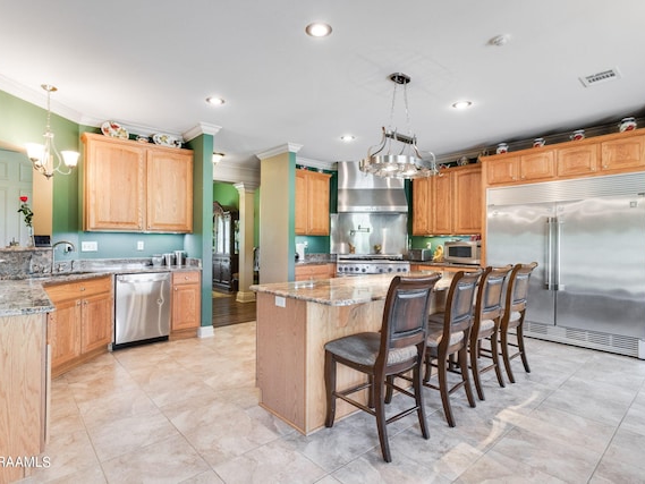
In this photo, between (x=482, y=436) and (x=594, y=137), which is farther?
(x=594, y=137)

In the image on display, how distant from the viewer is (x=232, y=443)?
2069 mm

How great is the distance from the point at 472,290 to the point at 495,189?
2.93 meters

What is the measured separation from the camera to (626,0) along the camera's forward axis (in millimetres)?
2130

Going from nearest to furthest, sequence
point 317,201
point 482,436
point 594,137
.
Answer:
1. point 482,436
2. point 594,137
3. point 317,201

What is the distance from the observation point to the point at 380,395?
1.95m

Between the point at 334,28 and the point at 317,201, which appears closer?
the point at 334,28

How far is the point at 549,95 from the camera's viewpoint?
3.48 m

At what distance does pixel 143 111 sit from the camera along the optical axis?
382 centimetres

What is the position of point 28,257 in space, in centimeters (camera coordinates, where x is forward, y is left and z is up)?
(339, 294, -16)

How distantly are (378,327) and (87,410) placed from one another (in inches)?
87.1

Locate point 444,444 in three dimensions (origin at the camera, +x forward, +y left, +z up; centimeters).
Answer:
(210, -73, -121)

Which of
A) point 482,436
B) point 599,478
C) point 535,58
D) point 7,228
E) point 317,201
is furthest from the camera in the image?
point 317,201

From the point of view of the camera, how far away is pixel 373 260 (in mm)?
6020

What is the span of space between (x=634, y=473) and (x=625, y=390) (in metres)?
1.36

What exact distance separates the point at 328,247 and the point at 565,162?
12.6ft

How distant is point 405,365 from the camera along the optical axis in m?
2.08

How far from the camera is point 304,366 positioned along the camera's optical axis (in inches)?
85.5

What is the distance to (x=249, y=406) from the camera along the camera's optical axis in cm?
255

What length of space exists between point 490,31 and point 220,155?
362 cm

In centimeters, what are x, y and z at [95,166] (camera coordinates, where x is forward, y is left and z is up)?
(391, 261, 87)

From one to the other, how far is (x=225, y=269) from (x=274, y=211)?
11.9 feet
